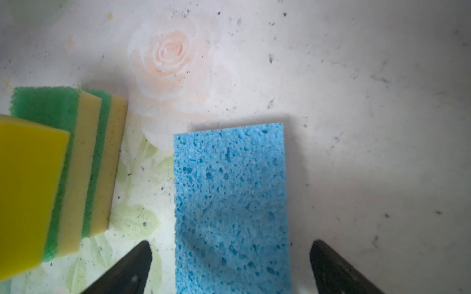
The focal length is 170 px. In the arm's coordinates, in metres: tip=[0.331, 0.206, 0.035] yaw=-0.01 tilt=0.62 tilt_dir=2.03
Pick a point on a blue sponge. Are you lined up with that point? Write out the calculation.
Blue sponge: pixel (233, 252)
Going straight down, the gripper lands at: (233, 243)
Offset right in the picture ≈ 0.000 m
Offset up in the picture ≈ -0.006 m
Picture right, in the arm's axes = (cos(yaw), sin(yaw)) = (cos(-0.01), sin(-0.01)) = (1.000, -0.010)
Picture up, in the arm's axes = (-sin(yaw), cos(yaw)) = (0.010, 1.000)
Move = offset right * picture right + offset up * picture up = 0.000 * (1.000, -0.010) + (-0.006) * (0.010, 1.000) = (0.000, -0.006) m
New position = tip + move = (0.331, 0.206) + (0.000, -0.006) = (0.331, 0.200) m
Distance to move = sqrt(0.000^2 + (-0.006)^2) = 0.006 m
Lined up (within 0.02 m)? 0.006 < 0.02, so yes
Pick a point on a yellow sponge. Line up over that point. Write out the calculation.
Yellow sponge: pixel (41, 145)
Going straight down, the gripper lands at: (233, 243)
Offset right in the picture ≈ -0.105 m
Offset up in the picture ≈ 0.057 m
Picture right, in the arm's axes = (cos(yaw), sin(yaw)) = (cos(-0.01), sin(-0.01)) = (1.000, -0.010)
Picture up, in the arm's axes = (-sin(yaw), cos(yaw)) = (0.010, 1.000)
Move = offset right * picture right + offset up * picture up = -0.105 * (1.000, -0.010) + 0.057 * (0.010, 1.000) = (-0.104, 0.058) m
New position = tip + move = (0.331, 0.206) + (-0.104, 0.058) = (0.227, 0.264) m
Distance to move = sqrt((-0.104)^2 + 0.058^2) = 0.119 m
Lined up already (within 0.02 m)? 0.119 >= 0.02, so no
